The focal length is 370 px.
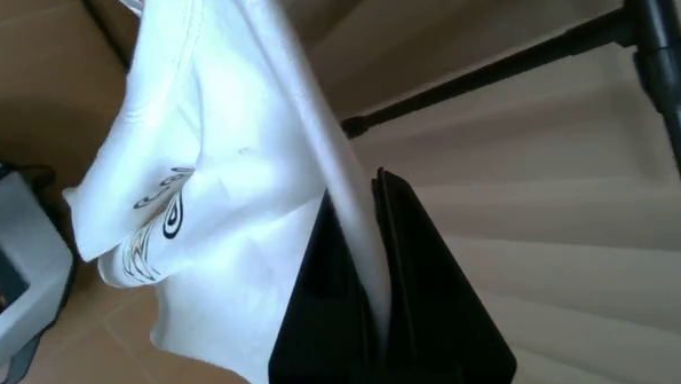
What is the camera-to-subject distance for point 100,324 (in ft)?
3.435

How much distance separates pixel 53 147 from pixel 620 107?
50.54 inches

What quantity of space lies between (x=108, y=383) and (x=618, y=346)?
1290 mm

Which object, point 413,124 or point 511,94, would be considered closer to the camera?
point 511,94

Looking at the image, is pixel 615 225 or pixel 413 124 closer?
pixel 615 225

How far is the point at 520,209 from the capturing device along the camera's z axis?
70.9cm

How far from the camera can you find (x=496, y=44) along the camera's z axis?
578 mm

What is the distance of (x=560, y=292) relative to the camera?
729 millimetres

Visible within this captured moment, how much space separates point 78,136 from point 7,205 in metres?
0.321

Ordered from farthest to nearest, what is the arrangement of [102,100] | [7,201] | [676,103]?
[102,100] > [7,201] > [676,103]

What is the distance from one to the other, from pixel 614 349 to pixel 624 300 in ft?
0.448

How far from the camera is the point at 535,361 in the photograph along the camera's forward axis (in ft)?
2.938

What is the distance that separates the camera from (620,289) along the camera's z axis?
61.4 cm

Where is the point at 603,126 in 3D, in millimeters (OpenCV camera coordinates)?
(373, -92, 516)

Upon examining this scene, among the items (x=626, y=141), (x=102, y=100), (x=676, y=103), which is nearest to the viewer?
(x=676, y=103)

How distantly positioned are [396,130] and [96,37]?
3.032ft

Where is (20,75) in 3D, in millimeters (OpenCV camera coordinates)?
(-862, -315, 977)

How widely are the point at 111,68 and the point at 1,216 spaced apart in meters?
0.528

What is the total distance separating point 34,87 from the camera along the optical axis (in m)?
0.991

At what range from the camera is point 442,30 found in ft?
2.125

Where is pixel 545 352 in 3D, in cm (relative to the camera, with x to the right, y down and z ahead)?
(48.2, 37.7, 84.8)

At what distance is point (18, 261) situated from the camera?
79.0cm

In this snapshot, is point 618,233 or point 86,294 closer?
point 618,233
